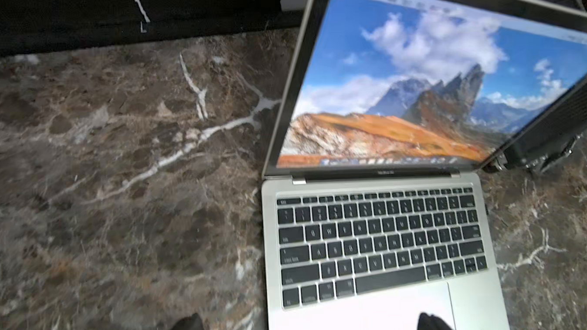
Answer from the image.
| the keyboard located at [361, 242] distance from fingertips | 9.7 in |
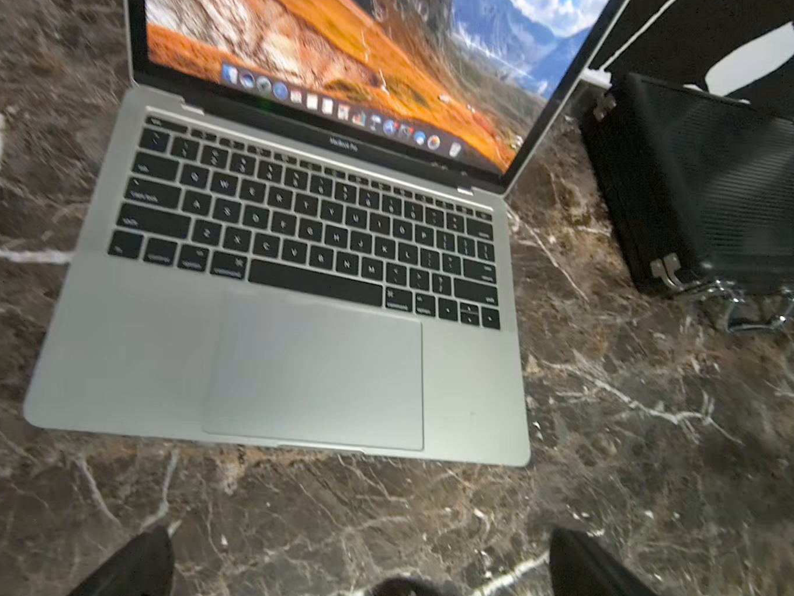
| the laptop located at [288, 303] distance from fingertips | 7.1 in |
